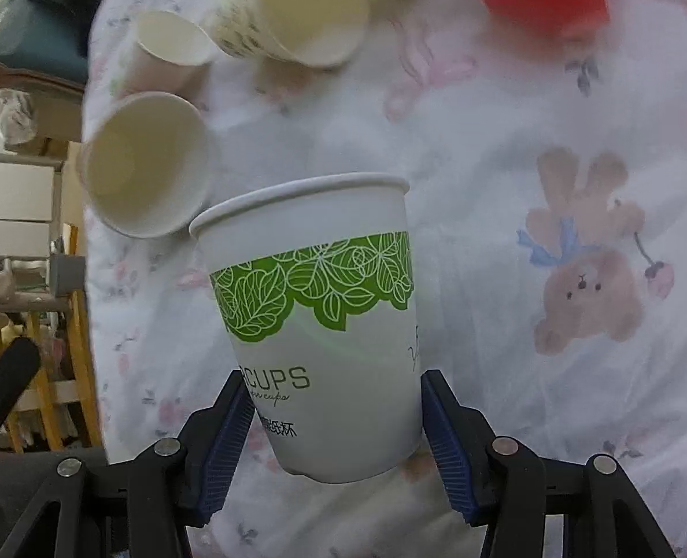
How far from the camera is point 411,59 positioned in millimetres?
143

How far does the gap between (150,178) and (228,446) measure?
0.17 metres

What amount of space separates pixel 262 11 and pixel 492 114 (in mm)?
105

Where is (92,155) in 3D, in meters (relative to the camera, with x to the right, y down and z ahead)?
(-0.130, -0.066, 0.144)

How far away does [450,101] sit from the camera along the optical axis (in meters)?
0.13

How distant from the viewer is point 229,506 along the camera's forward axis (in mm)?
177

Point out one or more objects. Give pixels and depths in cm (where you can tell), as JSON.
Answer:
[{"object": "floral bedsheet", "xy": [611, 106], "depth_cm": 9.8}, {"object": "green leaf band", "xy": [318, 283]}]

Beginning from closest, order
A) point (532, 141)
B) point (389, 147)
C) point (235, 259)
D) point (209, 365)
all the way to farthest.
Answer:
point (235, 259) < point (532, 141) < point (389, 147) < point (209, 365)

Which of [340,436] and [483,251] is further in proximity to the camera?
[483,251]

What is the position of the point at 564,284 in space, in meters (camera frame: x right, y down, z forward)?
(0.078, 0.001, 0.108)

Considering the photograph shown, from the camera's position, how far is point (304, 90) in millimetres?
174

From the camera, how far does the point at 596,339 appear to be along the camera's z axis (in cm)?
10.0

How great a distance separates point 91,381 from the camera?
111.7cm

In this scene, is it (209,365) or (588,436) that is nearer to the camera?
(588,436)

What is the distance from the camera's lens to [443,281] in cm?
13.5

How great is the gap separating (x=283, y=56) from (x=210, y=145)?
0.08m

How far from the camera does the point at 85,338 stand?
1140 millimetres
